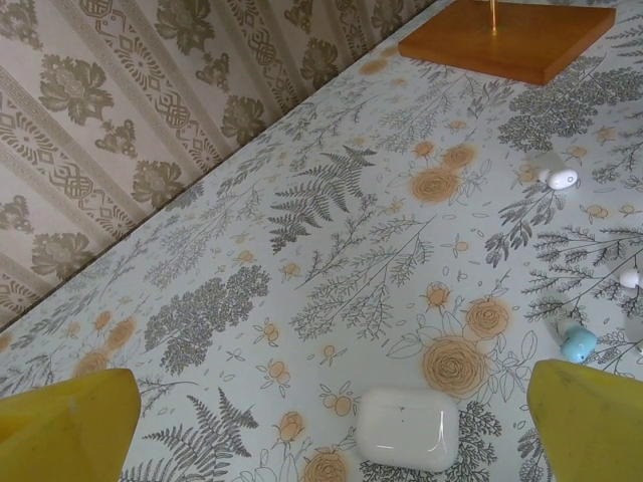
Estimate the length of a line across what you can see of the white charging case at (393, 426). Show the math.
True size ≈ 5.9 cm
Edges: (356, 422), (458, 434)
Apparent size = √((458 - 356)² + (434 - 422)²) = 103 px
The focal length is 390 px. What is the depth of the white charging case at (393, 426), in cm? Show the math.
Depth = focal length · true size / apparent size = 390 · 5.9 / 103 = 22.3 cm
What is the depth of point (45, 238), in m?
0.455
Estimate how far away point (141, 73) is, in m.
0.438
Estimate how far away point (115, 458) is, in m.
0.094
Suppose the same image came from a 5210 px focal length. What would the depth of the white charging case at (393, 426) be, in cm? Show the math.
Depth = focal length · true size / apparent size = 5210 · 5.9 / 103 = 298.4 cm
